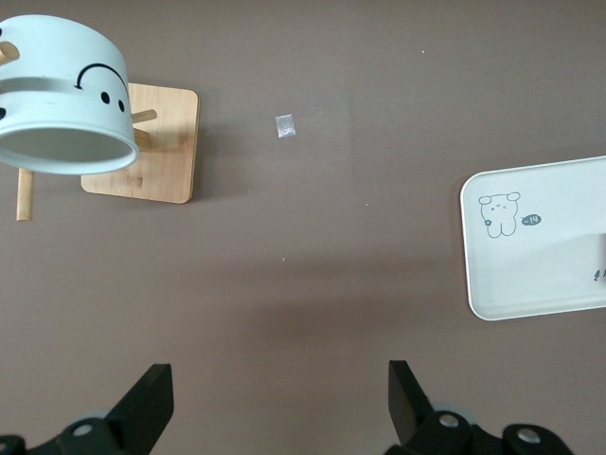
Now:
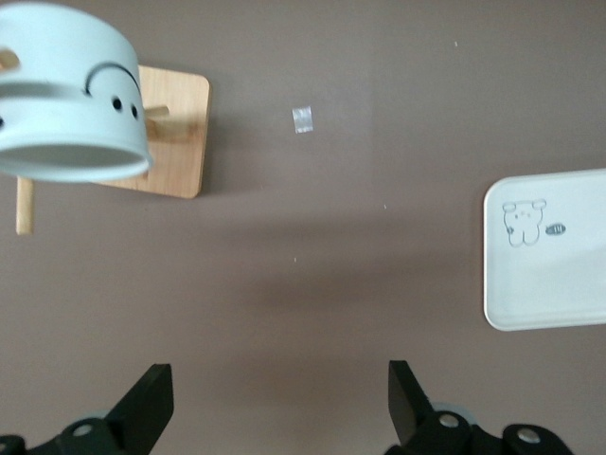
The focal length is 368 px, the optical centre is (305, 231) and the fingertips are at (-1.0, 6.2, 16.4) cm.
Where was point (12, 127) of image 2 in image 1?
[12, 115]
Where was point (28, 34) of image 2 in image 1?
[29, 37]
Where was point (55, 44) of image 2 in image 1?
[52, 46]
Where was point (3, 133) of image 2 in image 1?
[4, 120]
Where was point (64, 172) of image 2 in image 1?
[60, 165]
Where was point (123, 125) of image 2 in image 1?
[111, 115]
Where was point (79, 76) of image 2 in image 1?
[72, 73]
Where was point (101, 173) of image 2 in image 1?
[94, 167]
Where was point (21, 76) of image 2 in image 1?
[21, 71]
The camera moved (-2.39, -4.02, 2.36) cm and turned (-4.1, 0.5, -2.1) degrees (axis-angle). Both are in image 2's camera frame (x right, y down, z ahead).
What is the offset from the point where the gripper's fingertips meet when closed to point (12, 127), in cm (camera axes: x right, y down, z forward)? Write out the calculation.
Match in image 1: (12, 115)
Lens distortion: small
Without the rotation = (12, 115) rotated by (4.1, -0.5, 2.1) degrees = (4, 73)
Shift in y = 73 − 127 = -54 px
Pixels from centre = 73 − 231 = -158 px
Depth = (focal length × move down − pixels from centre × move ahead) ÷ shift = (368 × (-4.02) − (-158) × 2.36) ÷ (-54) = (-1479.36 − (-372.88)) ÷ (-54) = -1106.48 ÷ (-54) = 20.5 cm
Right of the camera ≈ -16.5 cm
Down from the camera ≈ -5.9 cm
From the fingertips = (right, down, depth) − fingertips = (-16.5, -5.9, 20.5) − (-1.0, 6.2, 16.4) = (-15.5, -12.1, 4.1) cm
Between the fingers? no
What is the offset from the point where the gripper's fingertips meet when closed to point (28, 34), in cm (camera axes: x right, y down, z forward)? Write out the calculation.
Match in image 1: (29, 37)
Lens distortion: small
Without the rotation = (29, 37) rotated by (4.1, -0.5, 2.1) degrees = (20, -10)
Shift in y = -10 − 34 = -44 px
Pixels from centre = -10 − 231 = -241 px
Depth = (focal length × move down − pixels from centre × move ahead) ÷ shift = (368 × (-4.02) − (-241) × 2.36) ÷ (-44) = (-1479.36 − (-568.76)) ÷ (-44) = -910.6 ÷ (-44) = 20.7 cm
Right of the camera ≈ -15.7 cm
Down from the camera ≈ -11.2 cm
From the fingertips = (right, down, depth) − fingertips = (-15.7, -11.2, 20.7) − (-1.0, 6.2, 16.4) = (-14.7, -17.4, 4.3) cm
Between the fingers? no
